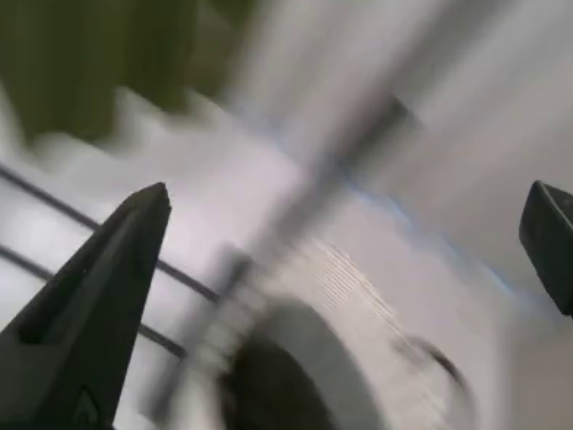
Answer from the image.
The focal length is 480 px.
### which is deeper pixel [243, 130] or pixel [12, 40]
pixel [243, 130]

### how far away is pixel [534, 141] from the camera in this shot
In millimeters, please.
1065

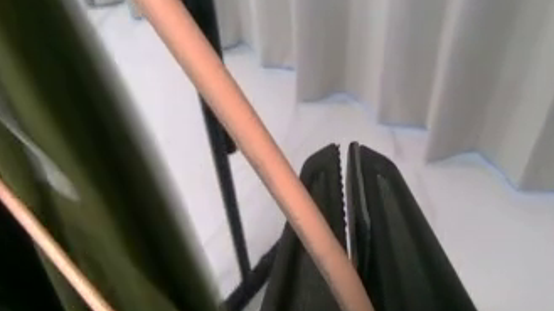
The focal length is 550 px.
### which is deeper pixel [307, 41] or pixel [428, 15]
pixel [307, 41]

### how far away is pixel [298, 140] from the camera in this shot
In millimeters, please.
1462

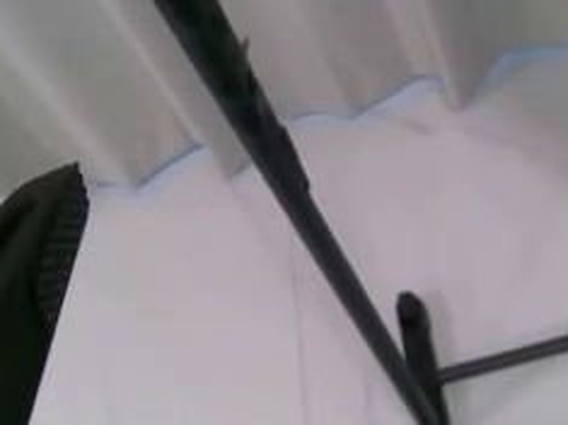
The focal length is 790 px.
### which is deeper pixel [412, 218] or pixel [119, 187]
pixel [119, 187]

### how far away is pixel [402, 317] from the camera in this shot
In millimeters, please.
995

